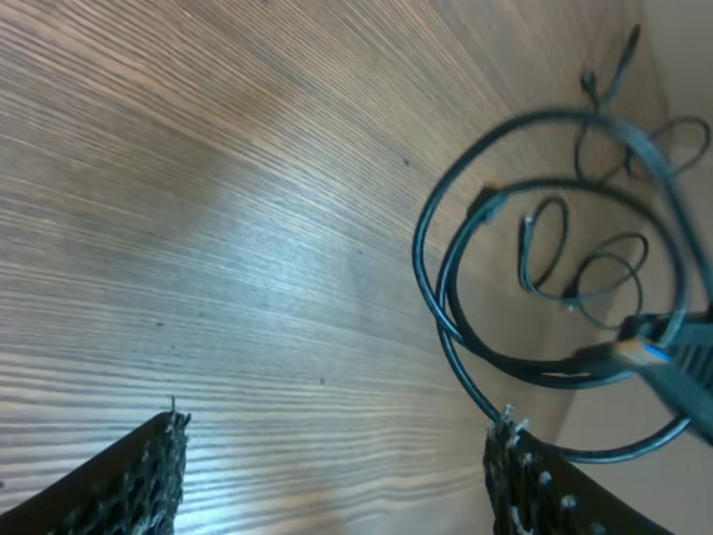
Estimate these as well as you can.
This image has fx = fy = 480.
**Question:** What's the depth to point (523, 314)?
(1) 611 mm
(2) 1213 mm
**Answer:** (1)

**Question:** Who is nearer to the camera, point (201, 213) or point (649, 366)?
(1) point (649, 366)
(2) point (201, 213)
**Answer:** (1)

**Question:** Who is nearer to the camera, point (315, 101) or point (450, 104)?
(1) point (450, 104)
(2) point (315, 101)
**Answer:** (2)

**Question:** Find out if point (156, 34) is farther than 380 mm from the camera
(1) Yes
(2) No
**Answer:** (2)

